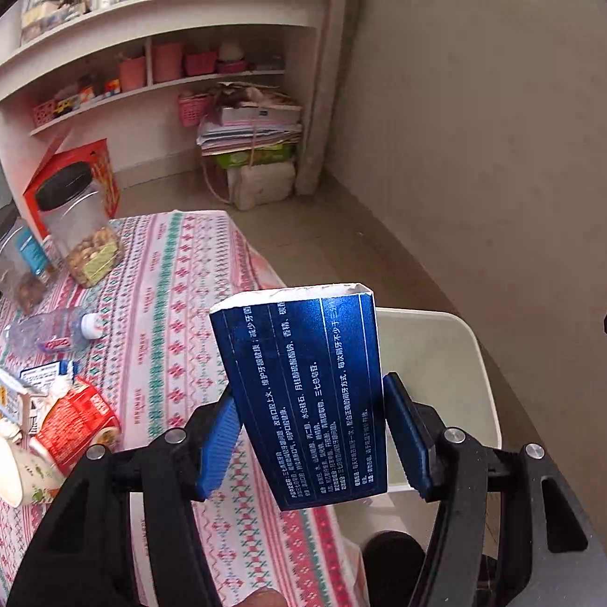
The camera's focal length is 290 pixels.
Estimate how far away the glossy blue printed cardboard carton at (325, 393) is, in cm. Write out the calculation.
Physical span ≈ 5.4 cm
Endpoints: (237, 406), (381, 386)
Apparent span = √((381 - 237)² + (406 - 386)²) = 145 px
Depth = focal length × physical span / apparent span = 290 × 5.4 / 145 = 10.8 cm
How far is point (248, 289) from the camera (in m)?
0.388
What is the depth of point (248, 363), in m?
0.097
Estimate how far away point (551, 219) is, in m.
0.348
